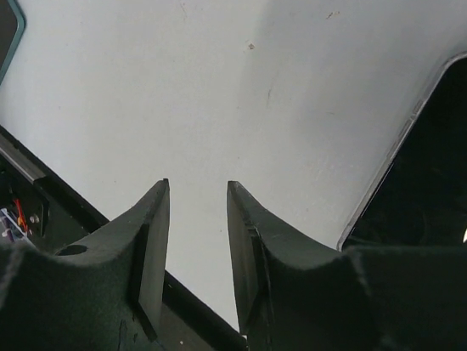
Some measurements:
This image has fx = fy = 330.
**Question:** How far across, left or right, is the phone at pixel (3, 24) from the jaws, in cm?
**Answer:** 25.0 centimetres left

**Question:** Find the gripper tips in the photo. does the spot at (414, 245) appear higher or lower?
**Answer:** lower

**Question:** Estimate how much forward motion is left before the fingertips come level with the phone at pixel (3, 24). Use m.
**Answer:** 0.306 metres

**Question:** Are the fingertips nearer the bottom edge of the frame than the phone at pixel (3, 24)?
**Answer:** yes

